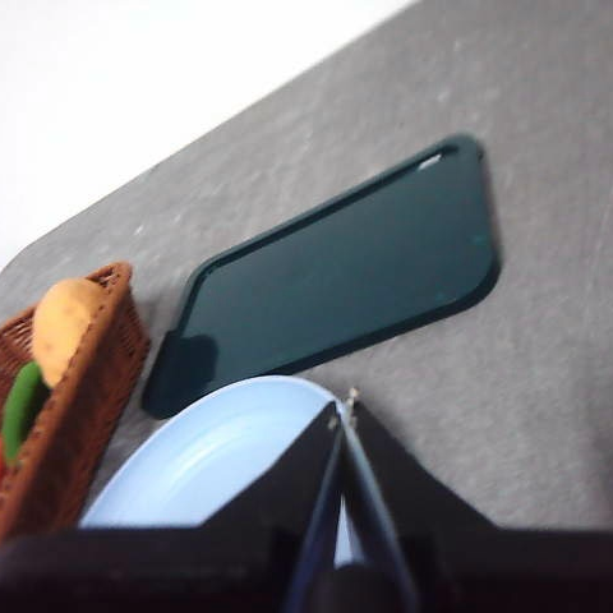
**Question:** Work out how far the gripper fingertips are from the blue plate at (199, 461). Use mm. Return JSON.
**Answer:** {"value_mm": 235}

